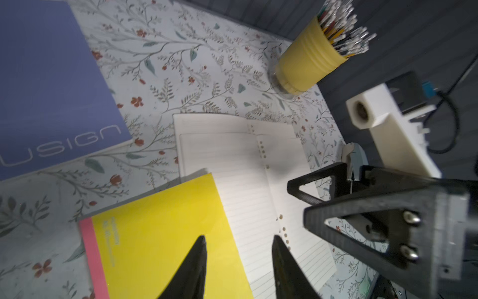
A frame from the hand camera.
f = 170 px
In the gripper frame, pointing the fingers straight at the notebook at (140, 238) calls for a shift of 4.5 inches left and 3.3 inches down.
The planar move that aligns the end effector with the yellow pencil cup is 6.3 inches right and 3.5 inches up.
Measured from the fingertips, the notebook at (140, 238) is 6.2 inches away.
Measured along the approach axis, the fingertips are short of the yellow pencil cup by 13.7 inches.
